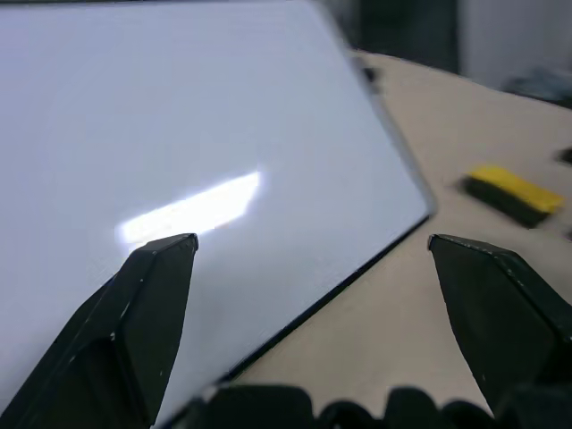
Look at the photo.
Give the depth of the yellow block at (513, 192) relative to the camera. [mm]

About 295 mm from the camera.

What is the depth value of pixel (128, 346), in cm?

Close to 6 cm.

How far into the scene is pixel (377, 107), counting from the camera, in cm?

28 cm or so.

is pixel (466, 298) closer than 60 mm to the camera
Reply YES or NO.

NO

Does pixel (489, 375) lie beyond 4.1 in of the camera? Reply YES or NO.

NO

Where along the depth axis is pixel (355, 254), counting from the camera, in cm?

22 cm or so.

